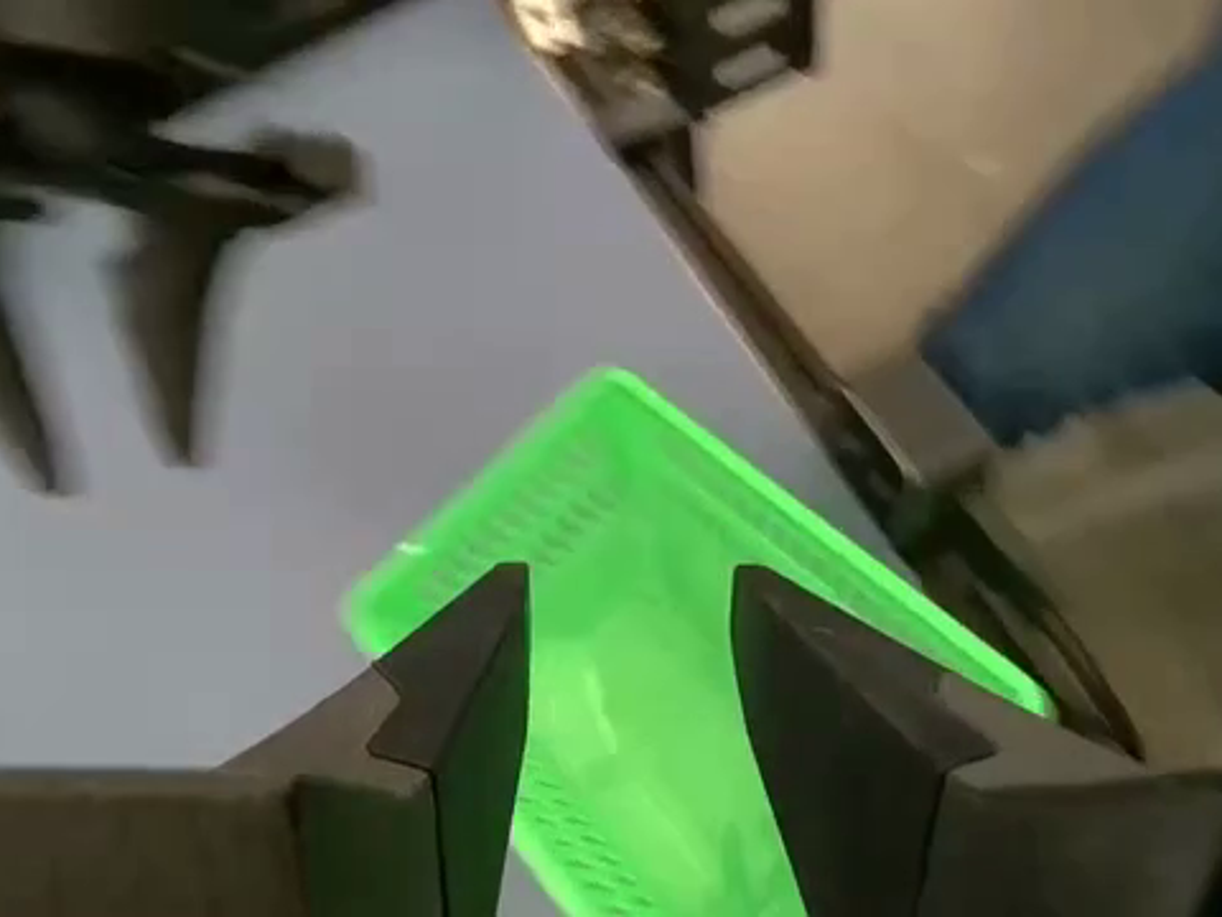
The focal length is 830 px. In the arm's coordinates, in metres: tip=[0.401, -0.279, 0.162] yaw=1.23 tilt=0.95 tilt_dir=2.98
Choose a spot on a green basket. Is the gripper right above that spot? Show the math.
Green basket: at (619, 500)
Spot straight below the gripper: (728, 819)
Error right in the image ≈ -0.026 m
Error up in the image ≈ 0.106 m
Image right, in the arm's axes = (cos(yaw), sin(yaw)) = (cos(1.23), sin(1.23)) = (0.334, 0.942)
Image up, in the arm's axes = (-sin(yaw), cos(yaw)) = (-0.942, 0.334)
Move = error right · image right + error up · image up = -0.026 · (0.334, 0.942) + 0.106 · (-0.942, 0.334) = (-0.109, 0.011) m
Target = tip + move = (0.401, -0.279) + (-0.109, 0.011) = (0.292, -0.268) m
Distance to move = √((-0.109)² + 0.011²) = 0.110 m
Lined up (within 0.02 m)? 0.110 ≥ 0.02, so no
